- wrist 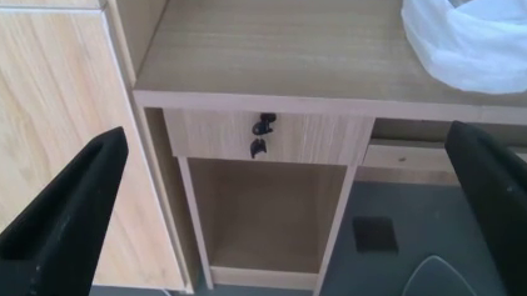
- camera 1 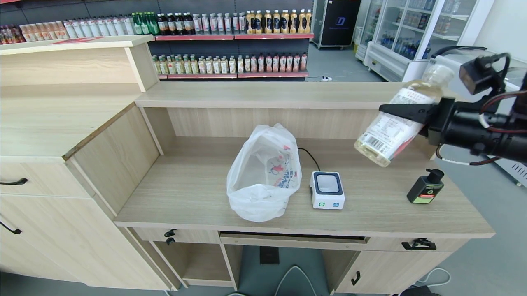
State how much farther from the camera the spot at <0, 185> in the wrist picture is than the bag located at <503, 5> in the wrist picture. 199mm
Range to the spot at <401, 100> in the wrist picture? 489mm
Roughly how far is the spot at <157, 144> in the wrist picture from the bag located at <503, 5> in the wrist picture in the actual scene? 445mm
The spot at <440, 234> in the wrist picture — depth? 1077mm
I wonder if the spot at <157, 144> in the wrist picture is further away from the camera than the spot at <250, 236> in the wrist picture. no
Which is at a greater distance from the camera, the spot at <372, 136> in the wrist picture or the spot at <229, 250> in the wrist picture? the spot at <229, 250> in the wrist picture
